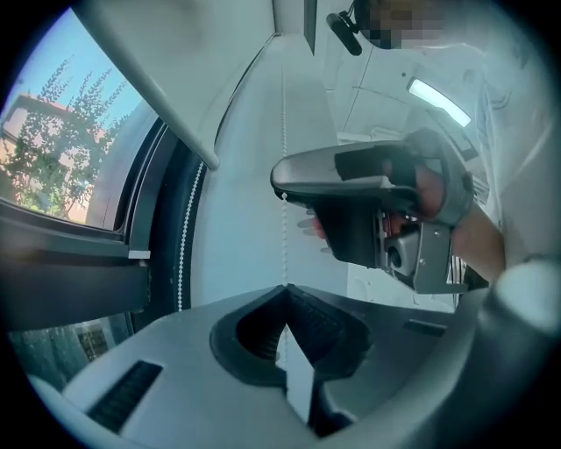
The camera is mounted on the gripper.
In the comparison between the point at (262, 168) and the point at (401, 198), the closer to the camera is the point at (401, 198).
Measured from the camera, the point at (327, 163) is 7.9 cm away.
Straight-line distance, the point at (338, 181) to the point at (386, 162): 3.3 cm.
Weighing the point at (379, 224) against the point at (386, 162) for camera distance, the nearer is the point at (386, 162).
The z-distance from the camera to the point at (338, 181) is 7.7 cm.
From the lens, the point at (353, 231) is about 10.7 cm away.
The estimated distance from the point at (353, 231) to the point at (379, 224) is 2.2 cm.
